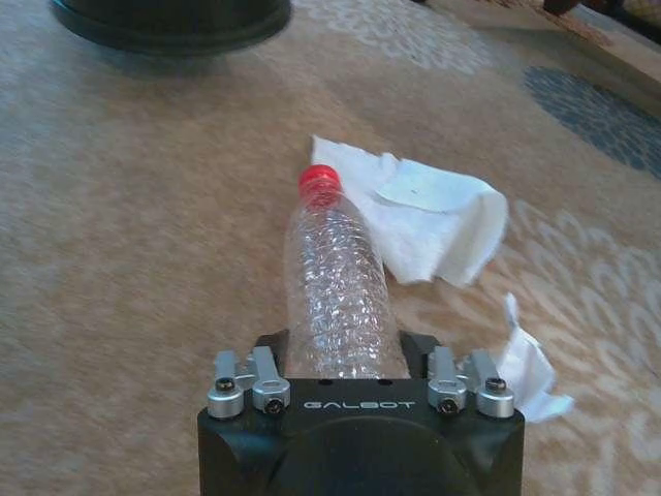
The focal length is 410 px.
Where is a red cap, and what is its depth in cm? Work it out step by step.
Location: (315, 173)
Endpoints: (298, 181), (338, 176)
Size in pixels = sqrt((338 - 298)^2 + (181 - 176)^2) = 40 px
Physical size ≈ 3.0 cm
Distance = focal length * physical size / size in pixels = 410 * 3.0 / 40 = 30.8 cm
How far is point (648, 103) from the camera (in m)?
0.897
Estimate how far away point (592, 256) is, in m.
0.422
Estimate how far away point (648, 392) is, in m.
0.317
